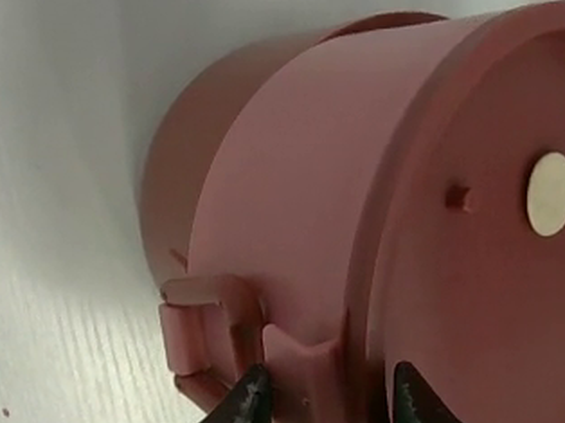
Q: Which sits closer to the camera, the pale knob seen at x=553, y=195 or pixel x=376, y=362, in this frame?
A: Pixel x=376, y=362.
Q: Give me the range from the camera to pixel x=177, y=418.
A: 31.4 cm.
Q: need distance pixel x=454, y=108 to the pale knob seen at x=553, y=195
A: 5.9 cm.
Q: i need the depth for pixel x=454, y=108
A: 14.3 cm.
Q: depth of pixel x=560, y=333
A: 19.9 cm.
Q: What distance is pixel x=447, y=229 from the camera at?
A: 16.3 cm.
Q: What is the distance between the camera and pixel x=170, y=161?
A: 27.4 cm.
